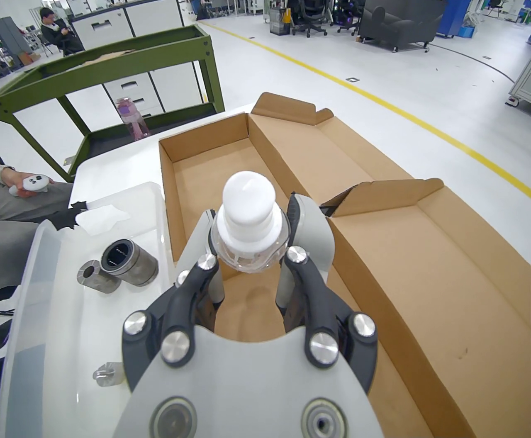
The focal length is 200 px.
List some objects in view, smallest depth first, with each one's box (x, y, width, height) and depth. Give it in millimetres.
1. brown cardboard box: [160, 93, 371, 344]; 219 mm
2. metal cylinder: [77, 260, 44, 34]; 280 mm
3. metal cylinder: [101, 239, 57, 47]; 299 mm
4. green metal cart: [0, 25, 224, 157]; 508 mm
5. pink plastic bottle: [116, 97, 34, 44]; 736 mm
6. white cabinet: [72, 8, 61, 42]; 1272 mm
7. white cabinet: [126, 0, 57, 36]; 1337 mm
8. white cabinet: [103, 73, 57, 37]; 1585 mm
9. white cabinet: [151, 63, 51, 49]; 1703 mm
10. black office chair: [292, 0, 35, 38]; 3225 mm
11. black office chair: [330, 0, 35, 36]; 3246 mm

